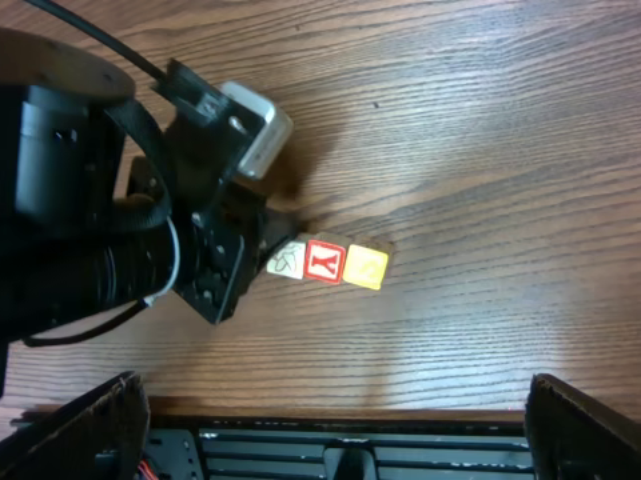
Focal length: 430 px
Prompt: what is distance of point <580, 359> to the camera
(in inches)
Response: ~12.7 inches

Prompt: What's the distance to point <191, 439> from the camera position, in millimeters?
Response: ~422 millimeters

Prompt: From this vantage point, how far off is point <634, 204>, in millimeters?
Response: ~288 millimeters

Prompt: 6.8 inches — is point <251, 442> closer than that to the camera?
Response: no

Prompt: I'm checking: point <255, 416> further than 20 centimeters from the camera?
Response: yes

